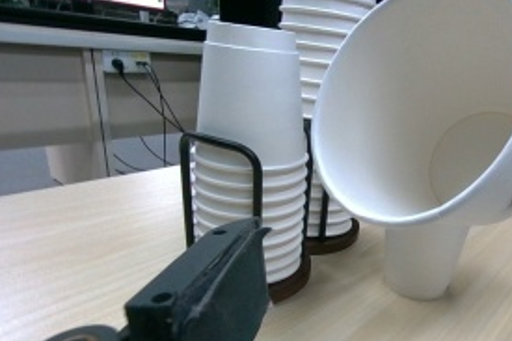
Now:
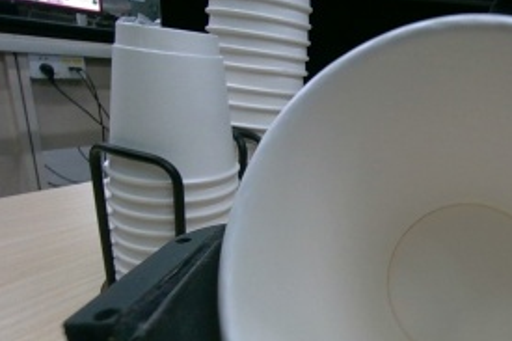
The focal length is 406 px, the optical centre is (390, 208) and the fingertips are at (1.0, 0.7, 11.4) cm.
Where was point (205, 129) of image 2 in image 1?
[281, 120]
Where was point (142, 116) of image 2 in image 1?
[227, 107]
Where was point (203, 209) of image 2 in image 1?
[278, 194]
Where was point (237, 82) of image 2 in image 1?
[308, 77]
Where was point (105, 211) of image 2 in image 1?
[189, 194]
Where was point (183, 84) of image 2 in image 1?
[264, 78]
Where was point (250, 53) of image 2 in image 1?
[320, 48]
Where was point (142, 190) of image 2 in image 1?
[225, 176]
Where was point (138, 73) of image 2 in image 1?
[226, 68]
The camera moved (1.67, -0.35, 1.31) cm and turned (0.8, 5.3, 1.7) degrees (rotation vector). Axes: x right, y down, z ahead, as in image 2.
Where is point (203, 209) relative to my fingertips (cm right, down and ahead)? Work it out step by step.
Match in image 1: (278, 194)
Lens distortion: small
Without the rotation = (278, 194) rotated by (-0.8, -5.3, -1.7) degrees = (236, 203)
Disparity in x = 236 - 203 = 33 px
Pixels from centre = 236 - 390 = -154 px
Depth = (focal length · move right - pixels from centre · move ahead) / disparity = (406 · 1.67 - (-154) · 1.31) / 33 = (678.02 - (-201.74)) / 33 = 879.76 / 33 = 26.7 cm
Right of the camera = (x - centre x) · depth / focal length = (203 - 390) · 26.7 / 406 = -12.3 cm
Down from the camera = (y - centre y) · depth / focal length = (209 - 208) · 26.7 / 406 = 0.1 cm
From the fingertips = (right, down, depth) - fingertips = (-12.3, 0.1, 26.7) - (1.0, 0.7, 11.4) = (-13.3, -0.6, 15.3) cm
Would closing now pinch that exact spot? no
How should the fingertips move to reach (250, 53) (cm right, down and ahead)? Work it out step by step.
Match in image 1: (320, 48)
Lens distortion: small
Without the rotation = (320, 48) rotated by (-0.8, -5.3, -1.7) degrees = (276, 54)
Disparity in x = 276 - 250 = 26 px
Pixels from centre = 276 - 390 = -114 px
Depth = (focal length · move right - pixels from centre · move ahead) / disparity = (406 · 1.67 - (-114) · 1.31) / 26 = (678.02 - (-149.34)) / 26 = 827.36 / 26 = 31.8 cm
Right of the camera ≈ -11.1 cm
Down from the camera ≈ -12.3 cm
From the fingertips = (right, down, depth) - fingertips = (-11.1, -12.3, 31.8) - (1.0, 0.7, 11.4) = (-12.1, -13.0, 20.4) cm
Would closing now pinch that exact spot? no
